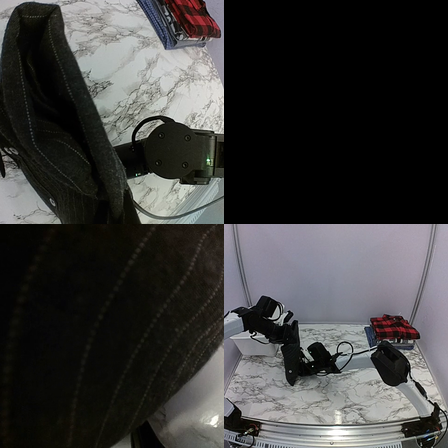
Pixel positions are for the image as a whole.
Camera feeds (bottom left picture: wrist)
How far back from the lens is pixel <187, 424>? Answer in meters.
Around 0.073 meters.
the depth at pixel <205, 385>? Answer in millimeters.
Roughly 74 millimeters from the viewpoint.
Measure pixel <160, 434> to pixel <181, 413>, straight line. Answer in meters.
My estimate is 0.019 meters.
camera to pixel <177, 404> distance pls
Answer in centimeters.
Around 8.1 centimeters.
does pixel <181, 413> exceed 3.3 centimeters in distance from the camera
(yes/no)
Yes
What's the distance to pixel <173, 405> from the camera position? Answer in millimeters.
Depth: 82 millimeters.
